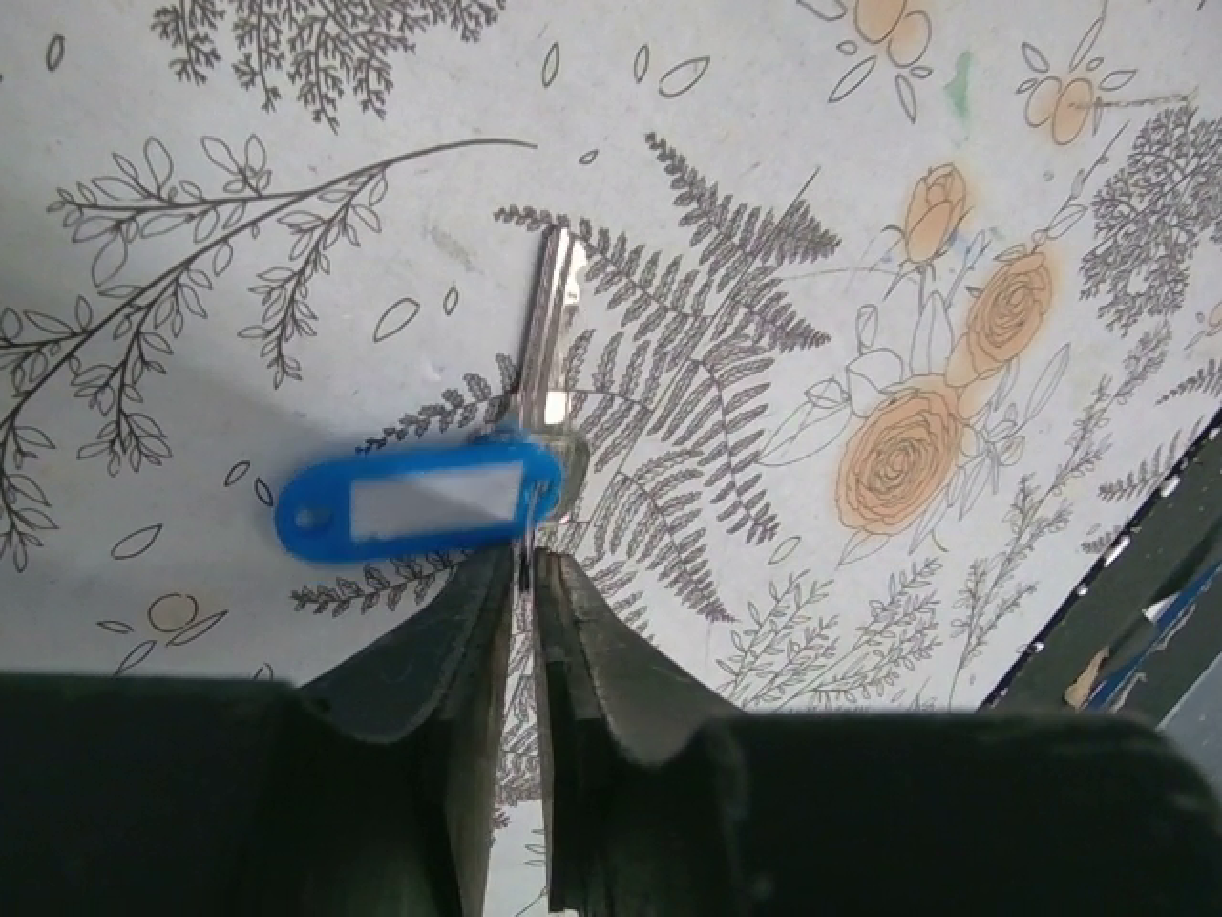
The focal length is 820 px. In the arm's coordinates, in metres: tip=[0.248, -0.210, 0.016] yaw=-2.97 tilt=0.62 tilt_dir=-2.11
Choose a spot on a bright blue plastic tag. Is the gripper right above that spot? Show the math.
Bright blue plastic tag: at (390, 505)
Going straight down, the gripper lands at: (510, 565)
Error right in the image ≈ -0.021 m
Error up in the image ≈ 0.017 m
Image right, in the arm's axes = (cos(yaw), sin(yaw)) = (cos(-2.97), sin(-2.97)) = (-0.985, -0.171)
Image up, in the arm's axes = (-sin(yaw), cos(yaw)) = (0.171, -0.985)
Move = error right × image right + error up × image up = -0.021 × (-0.985, -0.171) + 0.017 × (0.171, -0.985) = (0.024, -0.013) m
Goal = tip + move = (0.248, -0.210) + (0.024, -0.013) = (0.272, -0.223) m
Length of the move = √(0.024² + (-0.013)²) = 0.027 m
Lined up (within 0.02 m)? 0.027 ≥ 0.02, so no
